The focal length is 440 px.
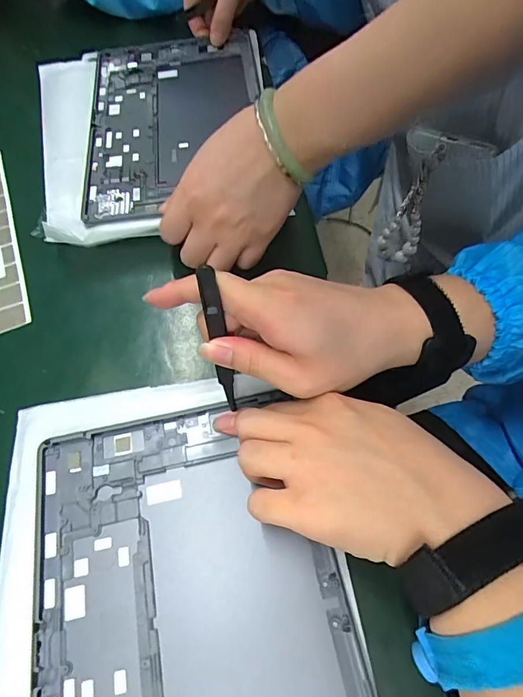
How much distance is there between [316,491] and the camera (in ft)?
0.684

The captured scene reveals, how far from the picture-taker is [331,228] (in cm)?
125.8

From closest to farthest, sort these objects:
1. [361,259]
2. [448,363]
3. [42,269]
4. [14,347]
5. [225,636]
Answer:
[225,636] < [448,363] < [14,347] < [42,269] < [361,259]

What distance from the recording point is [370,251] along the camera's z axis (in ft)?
2.144

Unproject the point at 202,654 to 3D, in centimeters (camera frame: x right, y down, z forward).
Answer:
(-3.1, 16.2, 23.0)

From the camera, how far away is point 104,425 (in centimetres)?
28.6

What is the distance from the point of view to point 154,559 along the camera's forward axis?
0.251m

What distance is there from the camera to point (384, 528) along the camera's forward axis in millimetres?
193

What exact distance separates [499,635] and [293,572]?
112 mm

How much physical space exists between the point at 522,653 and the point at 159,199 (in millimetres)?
373

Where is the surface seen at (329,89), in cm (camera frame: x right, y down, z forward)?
(4.0, -15.1, 25.4)

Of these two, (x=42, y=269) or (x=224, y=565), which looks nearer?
(x=224, y=565)

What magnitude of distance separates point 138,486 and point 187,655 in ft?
0.309

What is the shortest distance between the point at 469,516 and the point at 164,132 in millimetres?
403

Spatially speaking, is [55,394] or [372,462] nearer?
[372,462]

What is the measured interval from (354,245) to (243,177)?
102.0cm

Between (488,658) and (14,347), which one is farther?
(14,347)

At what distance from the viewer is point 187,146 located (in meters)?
0.406

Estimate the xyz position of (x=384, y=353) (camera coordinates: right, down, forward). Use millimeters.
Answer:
(70, 3, 246)

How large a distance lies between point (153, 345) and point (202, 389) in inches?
2.18

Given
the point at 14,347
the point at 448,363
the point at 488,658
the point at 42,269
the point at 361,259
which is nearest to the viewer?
the point at 488,658

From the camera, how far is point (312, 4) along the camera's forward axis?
0.592 meters

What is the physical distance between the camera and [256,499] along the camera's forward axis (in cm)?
22.5
